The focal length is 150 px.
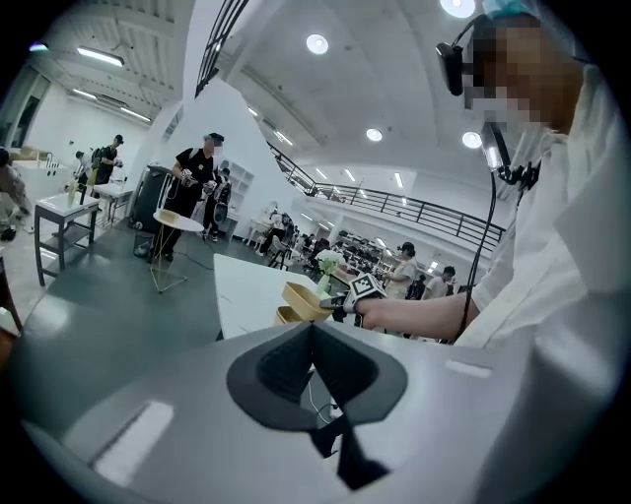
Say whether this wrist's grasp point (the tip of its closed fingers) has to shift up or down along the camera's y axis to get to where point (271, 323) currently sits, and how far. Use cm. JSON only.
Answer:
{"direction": "down", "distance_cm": 18.8}

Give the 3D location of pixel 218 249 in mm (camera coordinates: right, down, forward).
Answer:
(-1895, 0, 2746)

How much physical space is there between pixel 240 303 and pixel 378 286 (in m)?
0.44

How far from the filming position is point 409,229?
3.69 m

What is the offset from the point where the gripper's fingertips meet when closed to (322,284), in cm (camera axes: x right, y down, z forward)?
(6.2, 16.7, 79.6)

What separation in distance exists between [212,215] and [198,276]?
1.86 meters

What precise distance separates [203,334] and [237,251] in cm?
238.7

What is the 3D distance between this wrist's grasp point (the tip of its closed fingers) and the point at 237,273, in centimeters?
65.7

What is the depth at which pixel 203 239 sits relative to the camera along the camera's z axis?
275.5cm

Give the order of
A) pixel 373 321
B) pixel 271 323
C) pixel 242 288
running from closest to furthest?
1. pixel 373 321
2. pixel 271 323
3. pixel 242 288

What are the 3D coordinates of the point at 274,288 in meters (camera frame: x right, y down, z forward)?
(-0.179, 0.191, 0.695)

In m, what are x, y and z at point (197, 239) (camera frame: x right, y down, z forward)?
(-2.346, -0.204, 2.634)

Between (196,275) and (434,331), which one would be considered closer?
(434,331)

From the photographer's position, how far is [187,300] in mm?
1210

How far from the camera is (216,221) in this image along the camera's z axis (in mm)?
3010

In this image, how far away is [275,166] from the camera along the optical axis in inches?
153.73

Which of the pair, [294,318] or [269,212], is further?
[269,212]

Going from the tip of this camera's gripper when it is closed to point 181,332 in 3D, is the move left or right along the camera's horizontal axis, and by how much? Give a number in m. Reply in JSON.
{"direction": "left", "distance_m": 1.054}

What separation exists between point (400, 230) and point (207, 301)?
14.822ft

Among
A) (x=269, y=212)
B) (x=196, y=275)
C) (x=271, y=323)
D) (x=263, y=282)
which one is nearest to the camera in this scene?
(x=271, y=323)

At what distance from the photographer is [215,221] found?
299.4 centimetres

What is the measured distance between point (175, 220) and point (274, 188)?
349.0 cm

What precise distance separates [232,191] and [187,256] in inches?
81.27

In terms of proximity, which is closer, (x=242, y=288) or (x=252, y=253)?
(x=242, y=288)

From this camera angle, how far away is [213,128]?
2.39m

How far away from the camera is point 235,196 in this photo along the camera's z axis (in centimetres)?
338.1

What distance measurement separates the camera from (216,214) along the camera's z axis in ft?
9.69
